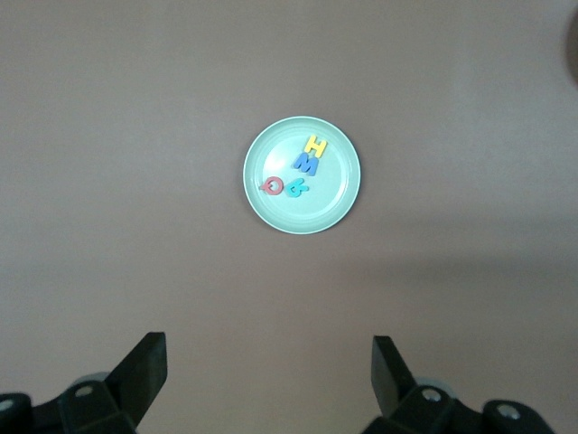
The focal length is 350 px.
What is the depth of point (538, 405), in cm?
64.9
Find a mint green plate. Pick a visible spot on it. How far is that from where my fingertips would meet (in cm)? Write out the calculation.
Where the fingertips would meet: at (269, 353), depth ≈ 16.4 cm
Mint green plate: at (320, 207), depth ≈ 62.1 cm
Ahead = object depth - fingertip depth = 62.1 - 16.4 = 45.7 cm
Right of the fingertips ≈ 6.0 cm
Down from the fingertips ≈ -8.6 cm
Distance = sqrt(ahead^2 + right^2 + down^2) = sqrt(45.7^2 + 6.0^2 + (-8.6)^2) = 46.9 cm
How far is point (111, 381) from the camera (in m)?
0.115
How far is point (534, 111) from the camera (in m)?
0.589
